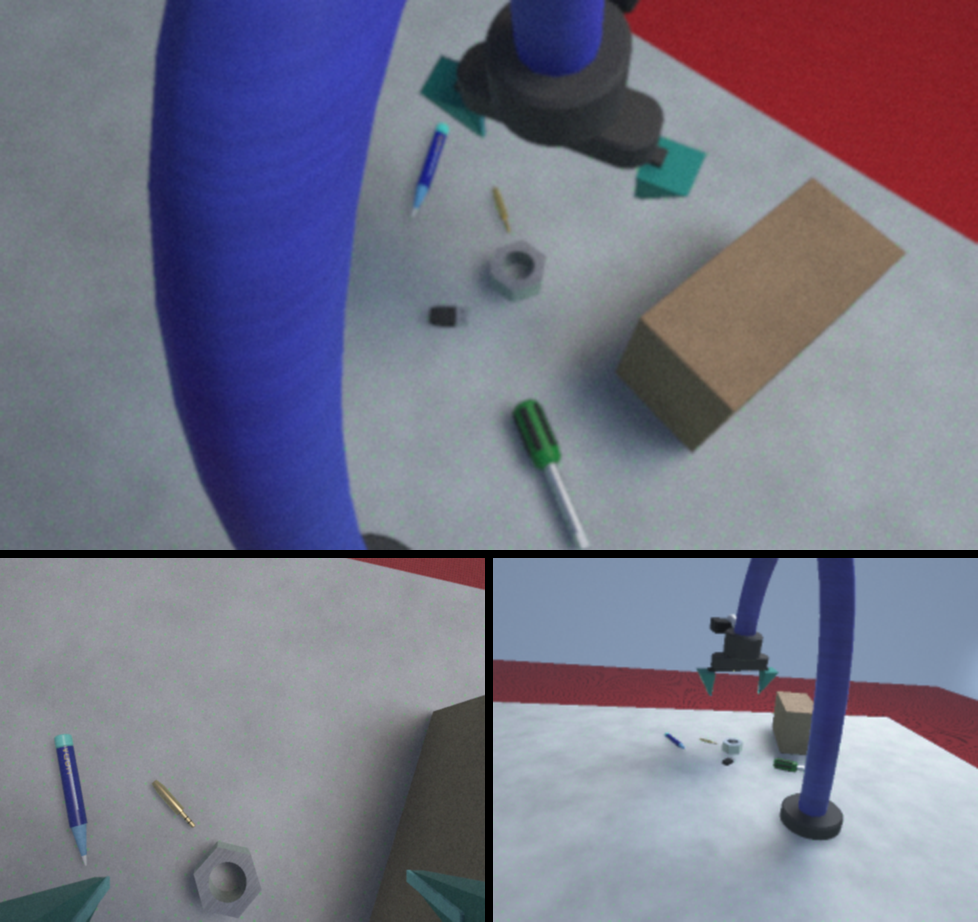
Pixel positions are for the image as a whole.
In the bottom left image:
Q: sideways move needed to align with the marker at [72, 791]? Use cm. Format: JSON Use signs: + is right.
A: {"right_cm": -11.7}
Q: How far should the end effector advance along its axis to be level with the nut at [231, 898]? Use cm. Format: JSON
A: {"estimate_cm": 9.1}
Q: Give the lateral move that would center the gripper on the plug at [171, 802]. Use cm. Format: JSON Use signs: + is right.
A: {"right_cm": -5.0}
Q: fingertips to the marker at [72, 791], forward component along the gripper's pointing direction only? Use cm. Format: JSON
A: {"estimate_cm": 10.3}
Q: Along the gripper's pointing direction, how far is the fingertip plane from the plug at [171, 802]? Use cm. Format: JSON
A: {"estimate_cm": 10.7}
